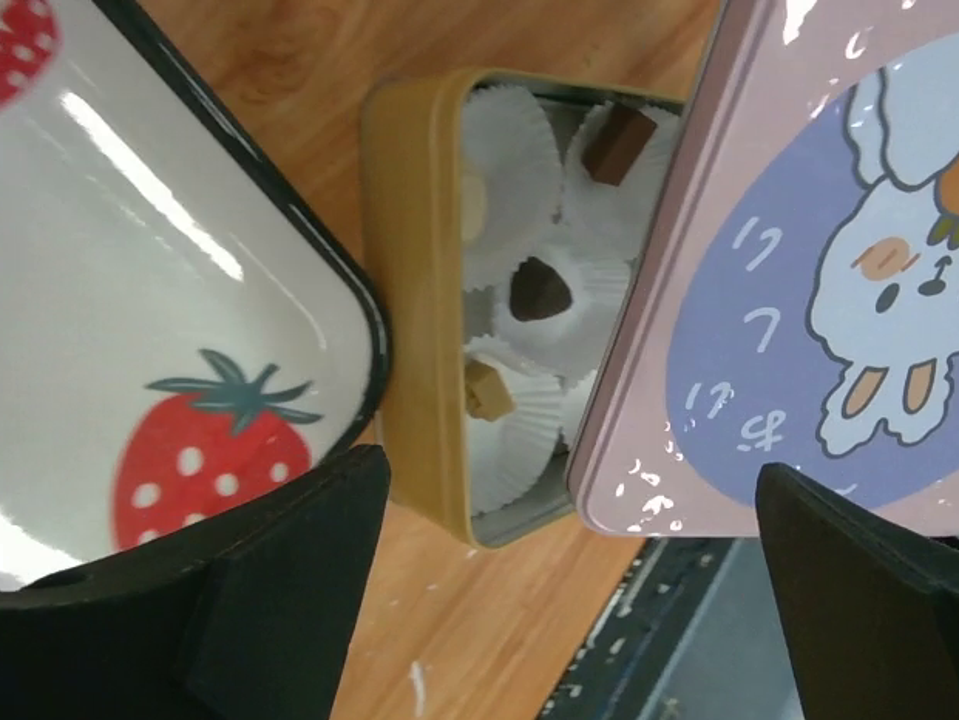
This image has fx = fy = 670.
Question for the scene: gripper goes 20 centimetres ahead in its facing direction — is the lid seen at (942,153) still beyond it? No
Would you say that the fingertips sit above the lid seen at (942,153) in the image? No
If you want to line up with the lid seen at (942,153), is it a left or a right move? Right
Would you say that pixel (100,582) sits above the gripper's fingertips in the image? No
